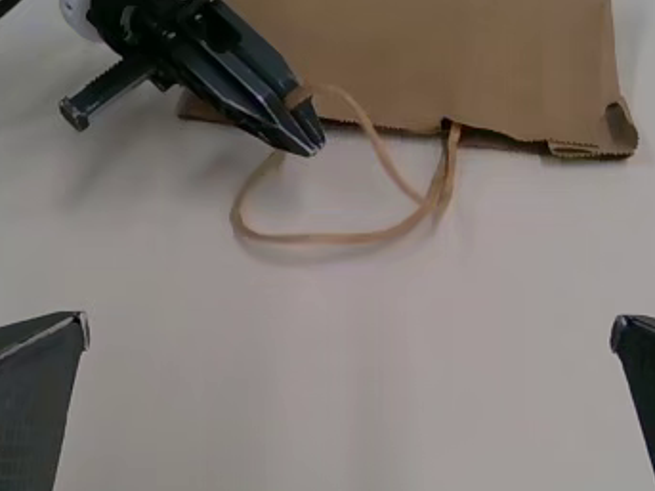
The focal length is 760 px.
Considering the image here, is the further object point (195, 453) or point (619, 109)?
point (619, 109)

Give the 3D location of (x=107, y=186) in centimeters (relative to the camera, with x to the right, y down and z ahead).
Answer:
(-9.8, -2.6, 33.3)

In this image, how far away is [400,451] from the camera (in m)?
0.235

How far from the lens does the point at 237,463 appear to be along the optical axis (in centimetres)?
23.4

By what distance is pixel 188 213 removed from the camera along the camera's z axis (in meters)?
0.318

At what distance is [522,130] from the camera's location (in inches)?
13.36

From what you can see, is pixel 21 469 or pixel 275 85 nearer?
pixel 21 469

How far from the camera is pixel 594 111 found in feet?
1.136

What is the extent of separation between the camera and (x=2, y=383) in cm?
7.3

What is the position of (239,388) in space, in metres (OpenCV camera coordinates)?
(-0.030, 0.049, 0.253)

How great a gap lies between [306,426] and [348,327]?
43 mm

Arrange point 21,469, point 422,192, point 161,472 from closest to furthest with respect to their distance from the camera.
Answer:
point 21,469
point 161,472
point 422,192

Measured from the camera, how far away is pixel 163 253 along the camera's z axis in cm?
30.3

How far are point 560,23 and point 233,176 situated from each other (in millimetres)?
180

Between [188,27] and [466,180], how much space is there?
0.131 m

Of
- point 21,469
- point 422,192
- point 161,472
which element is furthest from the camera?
point 422,192

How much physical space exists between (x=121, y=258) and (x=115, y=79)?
7.2 cm

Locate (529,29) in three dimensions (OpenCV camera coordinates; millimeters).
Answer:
(99, -106, 375)

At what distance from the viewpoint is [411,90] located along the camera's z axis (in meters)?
0.352

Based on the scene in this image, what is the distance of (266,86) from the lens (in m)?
0.291

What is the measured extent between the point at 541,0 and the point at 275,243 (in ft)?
0.640

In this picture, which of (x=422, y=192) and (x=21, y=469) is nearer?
(x=21, y=469)

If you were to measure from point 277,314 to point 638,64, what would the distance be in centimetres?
25.4
